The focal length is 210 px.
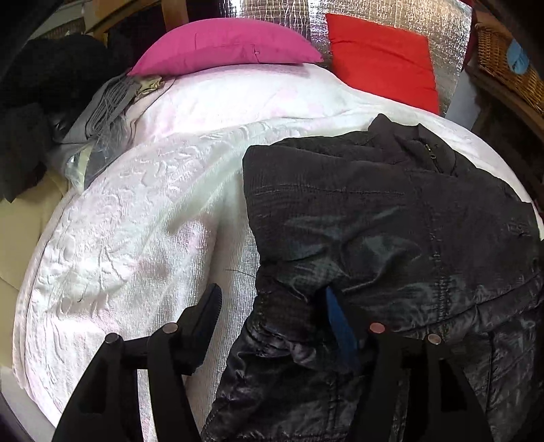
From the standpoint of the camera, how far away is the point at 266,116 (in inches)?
12.83

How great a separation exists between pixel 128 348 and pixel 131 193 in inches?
10.18

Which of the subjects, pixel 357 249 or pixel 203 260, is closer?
pixel 357 249

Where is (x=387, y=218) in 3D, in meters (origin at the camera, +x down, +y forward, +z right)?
(-0.011, 0.136, 0.084)

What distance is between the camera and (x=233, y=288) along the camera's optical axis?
0.540 ft

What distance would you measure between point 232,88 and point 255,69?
0.066 metres

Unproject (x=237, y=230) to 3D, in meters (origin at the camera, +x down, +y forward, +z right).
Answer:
(-0.003, 0.199, -0.032)

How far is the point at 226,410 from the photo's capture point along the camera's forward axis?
0.096 meters

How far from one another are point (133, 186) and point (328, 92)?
0.386m

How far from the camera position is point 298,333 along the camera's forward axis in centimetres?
10.9

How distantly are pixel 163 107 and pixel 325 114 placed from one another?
0.321m

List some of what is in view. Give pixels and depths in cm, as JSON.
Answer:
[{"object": "bed", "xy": [136, 221], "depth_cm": 21.4}]

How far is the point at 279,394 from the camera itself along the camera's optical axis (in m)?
0.104

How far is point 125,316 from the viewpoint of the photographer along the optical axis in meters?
0.145

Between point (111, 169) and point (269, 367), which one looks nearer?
point (269, 367)

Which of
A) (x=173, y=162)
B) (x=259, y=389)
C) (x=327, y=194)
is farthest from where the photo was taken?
(x=173, y=162)

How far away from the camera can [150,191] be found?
0.243 m

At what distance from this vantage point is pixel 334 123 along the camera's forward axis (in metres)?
0.314
